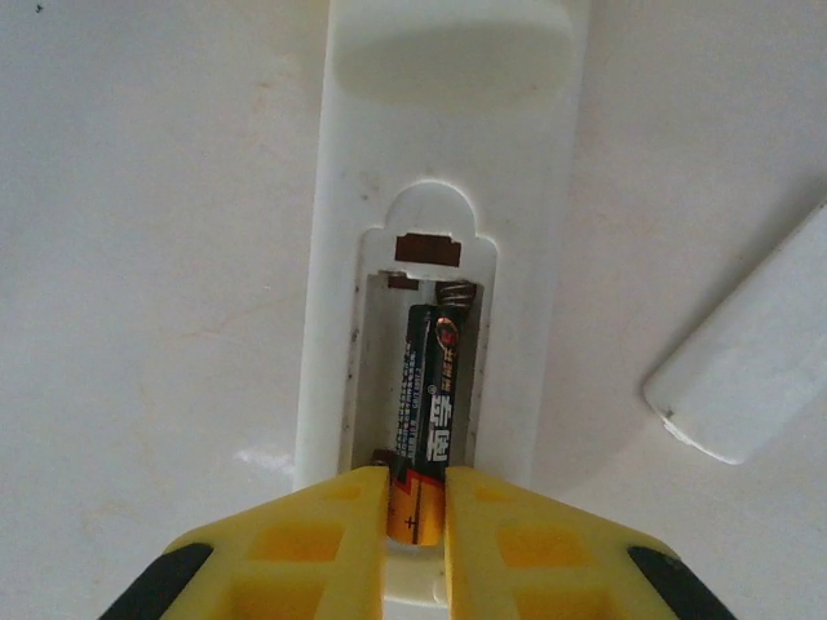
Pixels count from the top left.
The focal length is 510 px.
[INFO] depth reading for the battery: 95 millimeters
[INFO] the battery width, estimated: 10 millimeters
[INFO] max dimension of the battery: 44 millimeters
